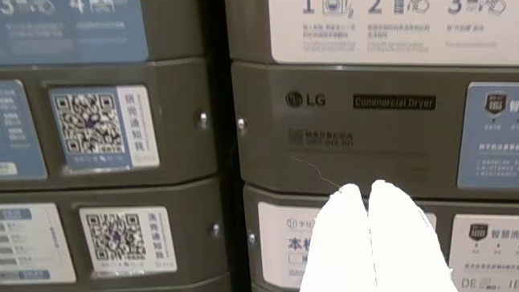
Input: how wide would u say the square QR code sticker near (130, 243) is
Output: 3.8 inches, roughly.
